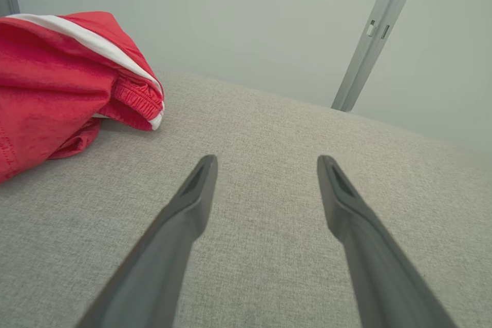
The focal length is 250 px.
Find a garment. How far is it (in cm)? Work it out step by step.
Pixel: (27, 91)
Edge pixels: (43, 15), (48, 159)
Span in pixels = sqrt((48 - 43)^2 + (159 - 15)^2) = 144 px
Actual span: about 11.2 cm
Depth = focal length * actual span / span in pixels = 250 * 11.2 / 144 = 19.4 cm
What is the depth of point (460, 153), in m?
0.43
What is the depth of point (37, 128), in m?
0.19
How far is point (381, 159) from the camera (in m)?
0.34
